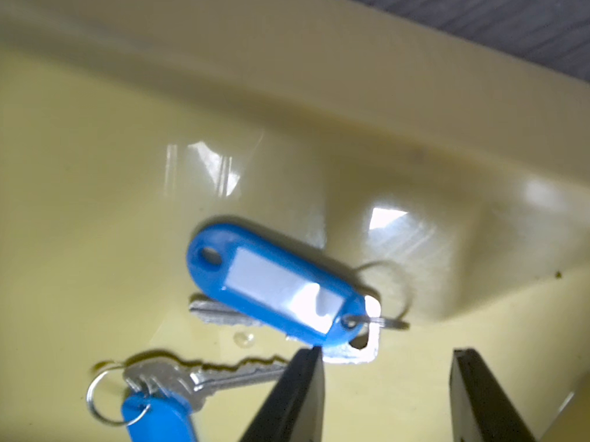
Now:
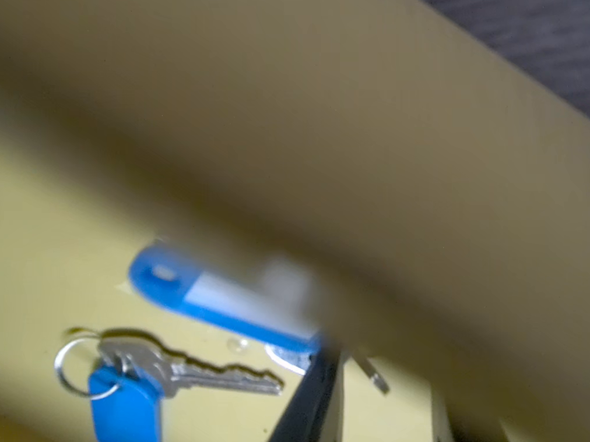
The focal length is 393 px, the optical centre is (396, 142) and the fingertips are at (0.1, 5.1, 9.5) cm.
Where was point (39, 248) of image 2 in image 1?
[59, 295]
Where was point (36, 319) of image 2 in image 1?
[66, 366]
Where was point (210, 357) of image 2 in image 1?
[222, 358]
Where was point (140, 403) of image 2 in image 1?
[172, 421]
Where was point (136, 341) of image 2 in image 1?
[156, 360]
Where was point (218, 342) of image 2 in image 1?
[227, 341]
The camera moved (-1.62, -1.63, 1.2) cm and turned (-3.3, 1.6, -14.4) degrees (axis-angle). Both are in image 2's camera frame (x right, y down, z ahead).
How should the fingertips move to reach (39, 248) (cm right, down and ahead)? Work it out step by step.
In image 1: (59, 295)
Lens distortion: small
Without the rotation = (59, 295) rotated by (3.3, -1.6, 14.4) degrees = (19, 183)
Parallax in y = 183 − 248 = -65 px
Pixels from centre = 183 − 142 = 41 px
Depth = (focal length × move down − pixels from centre × move ahead) / parallax = (393 × (-1.63) − 41 × 1.2) / (-65) = (-640.59 − 49.2) / (-65) = -689.79 / (-65) = 10.6 cm
Right of the camera ≈ -9.7 cm
Down from the camera ≈ 2.7 cm
Offset = (right, down, depth) − fingertips = (-9.7, 2.7, 10.6) − (0.1, 5.1, 9.5) = (-9.8, -2.4, 1.1) cm
Would the fingertips close on that exact spot? no
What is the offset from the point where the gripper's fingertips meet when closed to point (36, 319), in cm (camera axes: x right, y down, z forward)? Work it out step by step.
In image 1: (66, 366)
Lens distortion: small
Without the rotation = (66, 366) rotated by (3.3, -1.6, 14.4) degrees = (12, 253)
Parallax in y = 253 − 319 = -66 px
Pixels from centre = 253 − 142 = 111 px
Depth = (focal length × move down − pixels from centre × move ahead) / parallax = (393 × (-1.63) − 111 × 1.2) / (-66) = (-640.59 − 133.2) / (-66) = -773.79 / (-66) = 11.7 cm
Right of the camera ≈ -10.8 cm
Down from the camera ≈ 4.9 cm
Offset = (right, down, depth) − fingertips = (-10.8, 4.9, 11.7) − (0.1, 5.1, 9.5) = (-10.9, -0.2, 2.2) cm
Would the fingertips close on that exact spot? no
